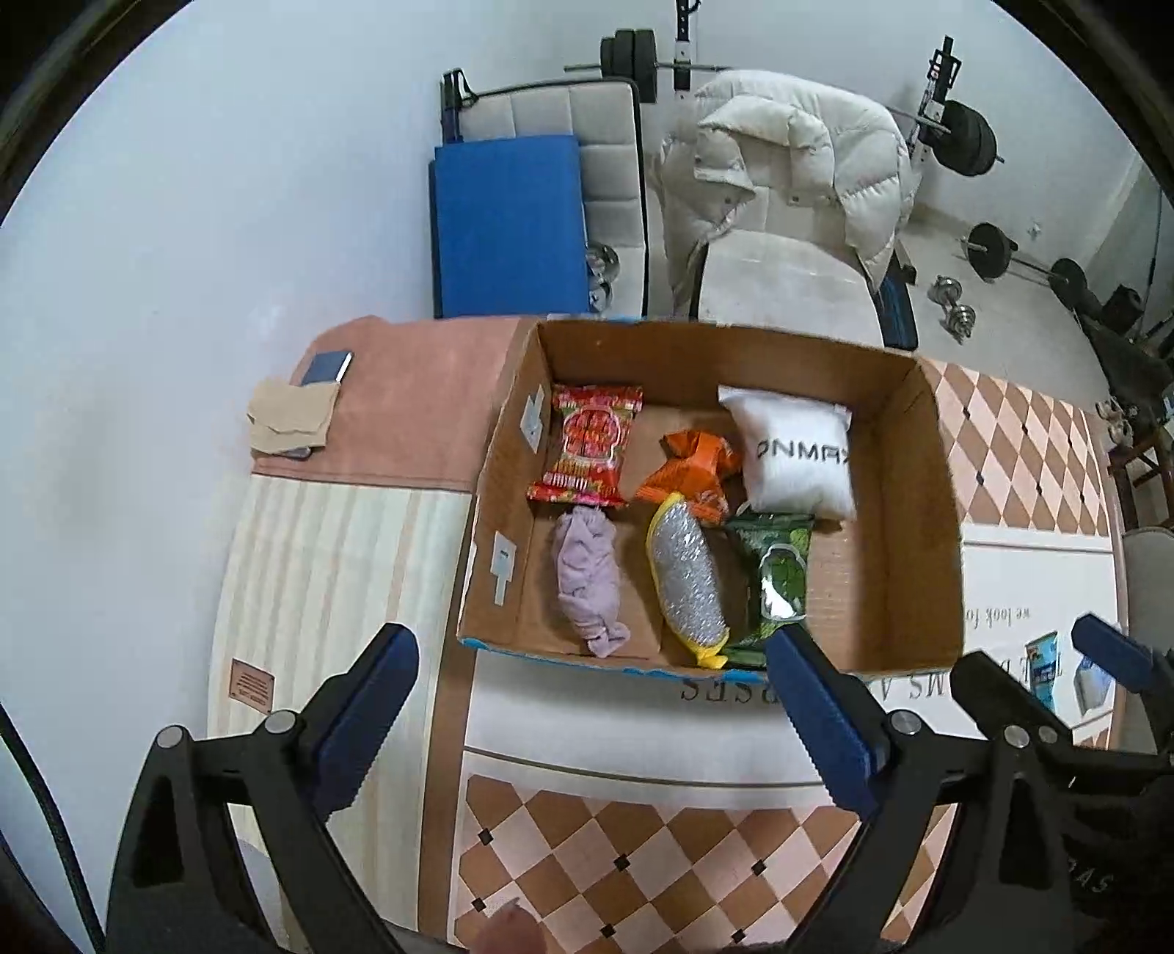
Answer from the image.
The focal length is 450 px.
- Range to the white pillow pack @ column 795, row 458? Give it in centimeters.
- I'd estimate 32cm.
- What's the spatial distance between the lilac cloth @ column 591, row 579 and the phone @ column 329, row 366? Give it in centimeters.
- It's about 44cm.
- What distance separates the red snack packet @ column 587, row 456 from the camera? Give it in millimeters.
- Maybe 357mm.
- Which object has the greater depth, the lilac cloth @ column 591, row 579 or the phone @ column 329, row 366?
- I'd go with the phone.
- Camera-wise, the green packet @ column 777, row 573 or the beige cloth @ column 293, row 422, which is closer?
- I'd say the green packet.
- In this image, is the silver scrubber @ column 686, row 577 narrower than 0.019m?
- nope
